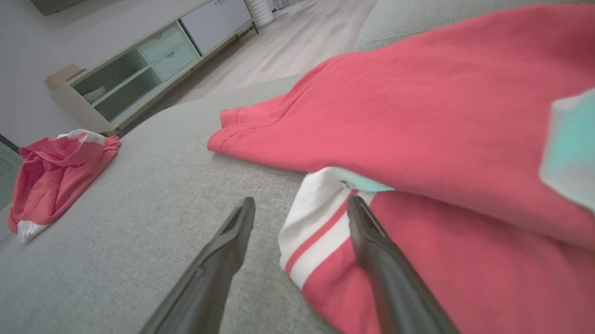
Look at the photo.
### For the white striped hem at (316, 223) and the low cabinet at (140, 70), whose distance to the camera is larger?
low cabinet

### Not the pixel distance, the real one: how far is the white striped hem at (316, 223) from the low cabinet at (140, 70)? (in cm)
219.4

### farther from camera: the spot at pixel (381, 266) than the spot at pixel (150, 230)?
Nope.

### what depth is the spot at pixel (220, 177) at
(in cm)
16.9

